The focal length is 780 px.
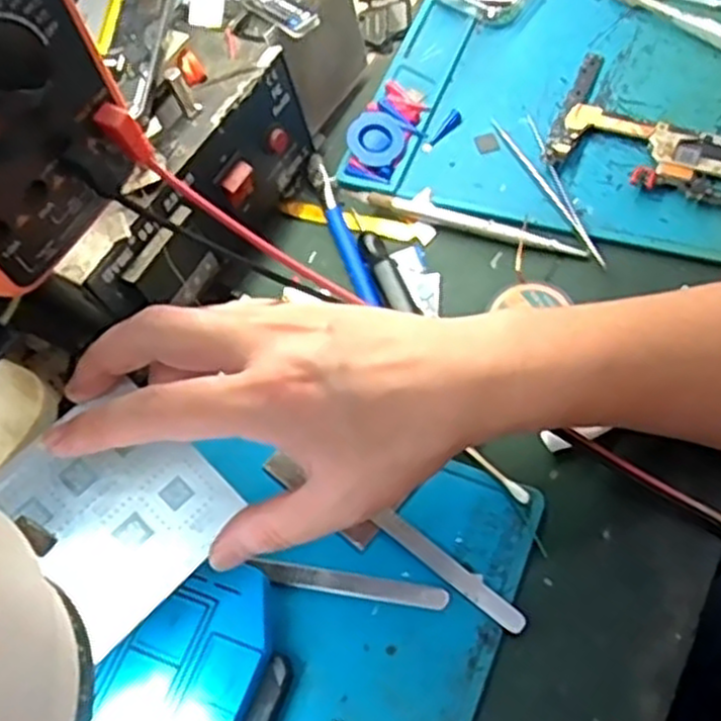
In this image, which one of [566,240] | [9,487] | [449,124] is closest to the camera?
[9,487]

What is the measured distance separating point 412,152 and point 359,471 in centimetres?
24.5

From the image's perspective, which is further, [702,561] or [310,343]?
[702,561]

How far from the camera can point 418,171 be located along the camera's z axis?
461 mm

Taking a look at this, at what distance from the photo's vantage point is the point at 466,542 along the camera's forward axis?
13.94 inches

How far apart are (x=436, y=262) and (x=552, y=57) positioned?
6.79 inches

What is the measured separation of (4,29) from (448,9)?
1.171ft

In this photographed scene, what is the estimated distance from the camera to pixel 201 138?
1.277ft

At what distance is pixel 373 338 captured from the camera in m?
0.298

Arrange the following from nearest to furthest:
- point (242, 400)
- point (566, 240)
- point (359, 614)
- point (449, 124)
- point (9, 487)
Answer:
point (242, 400), point (9, 487), point (359, 614), point (566, 240), point (449, 124)

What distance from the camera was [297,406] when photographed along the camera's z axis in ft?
0.916

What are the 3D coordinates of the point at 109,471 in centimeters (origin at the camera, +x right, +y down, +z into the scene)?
(-9.9, 4.4, 32.3)

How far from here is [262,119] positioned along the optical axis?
1.379 ft

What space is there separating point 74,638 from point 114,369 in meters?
0.122

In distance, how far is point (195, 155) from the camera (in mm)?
388

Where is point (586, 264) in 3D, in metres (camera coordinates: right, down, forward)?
(0.122, -0.052, 0.409)

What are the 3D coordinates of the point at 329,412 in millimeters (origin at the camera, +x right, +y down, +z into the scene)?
(-11, 18, 281)

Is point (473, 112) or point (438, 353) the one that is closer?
point (438, 353)

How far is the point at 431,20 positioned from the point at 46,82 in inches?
13.20

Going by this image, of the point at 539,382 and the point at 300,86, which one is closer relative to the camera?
the point at 539,382

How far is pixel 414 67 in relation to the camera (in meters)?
0.499

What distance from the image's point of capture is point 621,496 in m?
0.351

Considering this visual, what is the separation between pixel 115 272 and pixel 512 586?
230 mm
